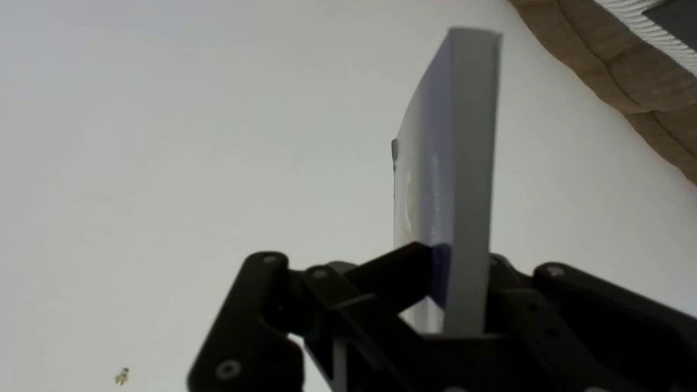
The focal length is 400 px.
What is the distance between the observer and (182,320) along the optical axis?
32.52 inches

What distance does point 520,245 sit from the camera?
32.45 inches

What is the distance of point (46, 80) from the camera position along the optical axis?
658mm

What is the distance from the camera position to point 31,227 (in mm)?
743

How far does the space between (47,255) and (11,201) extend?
117mm

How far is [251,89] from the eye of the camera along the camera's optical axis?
0.697 metres

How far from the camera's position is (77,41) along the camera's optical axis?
640 millimetres

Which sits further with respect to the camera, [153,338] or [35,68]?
[153,338]

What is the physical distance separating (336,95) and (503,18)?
1.044 feet

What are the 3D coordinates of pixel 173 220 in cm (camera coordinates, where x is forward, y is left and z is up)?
(75.9, 33.9, -4.4)

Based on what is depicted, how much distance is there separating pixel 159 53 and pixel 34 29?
0.616 feet

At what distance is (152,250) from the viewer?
0.773m

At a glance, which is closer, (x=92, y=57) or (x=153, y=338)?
(x=92, y=57)

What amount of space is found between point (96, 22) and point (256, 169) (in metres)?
0.340

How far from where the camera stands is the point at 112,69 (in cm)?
66.2

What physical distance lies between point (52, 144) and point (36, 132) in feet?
0.095

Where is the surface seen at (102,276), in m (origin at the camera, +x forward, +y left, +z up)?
(0.787, 0.492, -0.155)

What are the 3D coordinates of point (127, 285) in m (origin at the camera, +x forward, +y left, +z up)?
(0.793, 0.445, -0.174)

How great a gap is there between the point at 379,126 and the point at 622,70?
0.410 metres

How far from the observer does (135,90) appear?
26.68 inches
